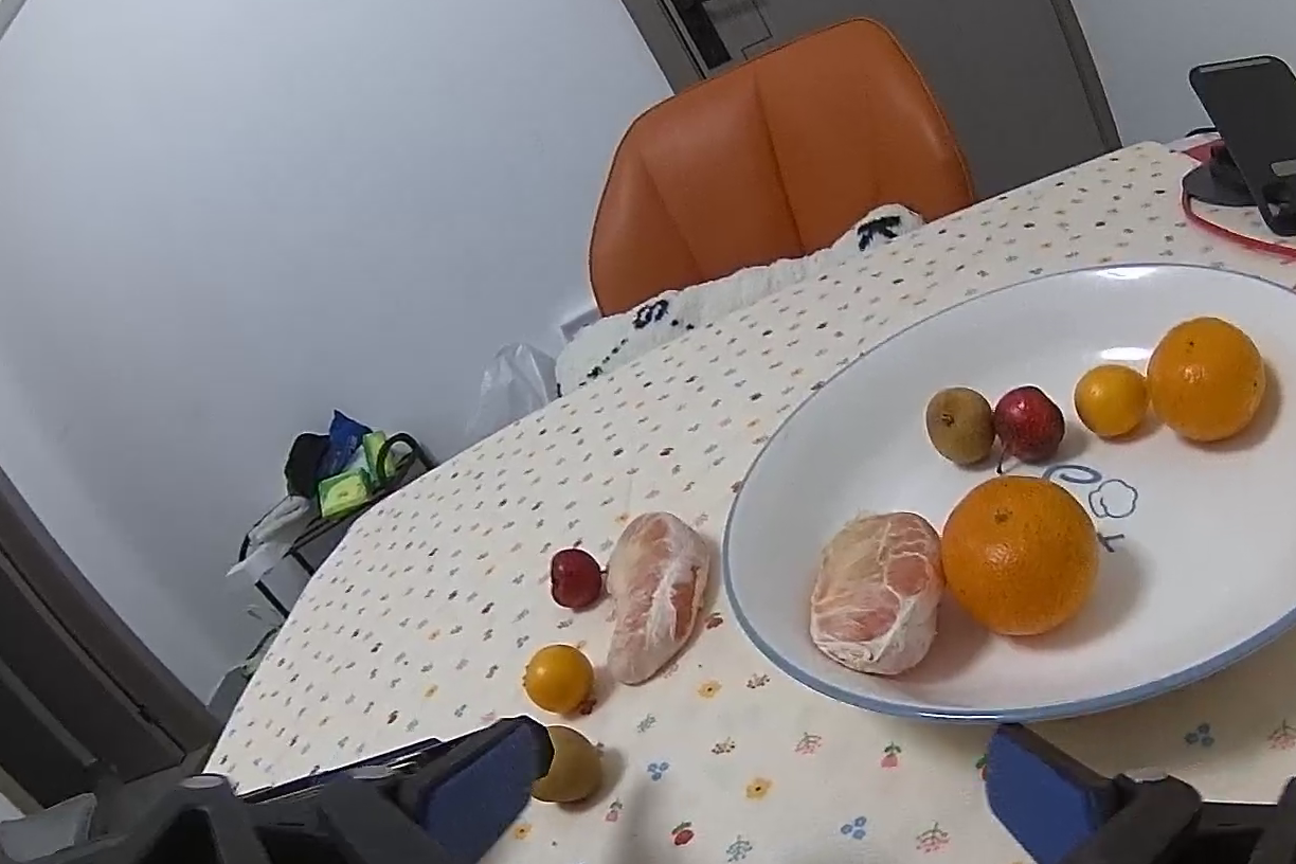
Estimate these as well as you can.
What's the camera depth reading for the dark phone, in inches? -> 11.8 in
Planning a pinch grasp on the dark red fruit located at x=1026, y=416: how wide is it, in inches? -> 1.0 in
Give me the range from the camera to the small orange fruit located at x=1020, y=551. Report lengths in inches. -> 7.3 in
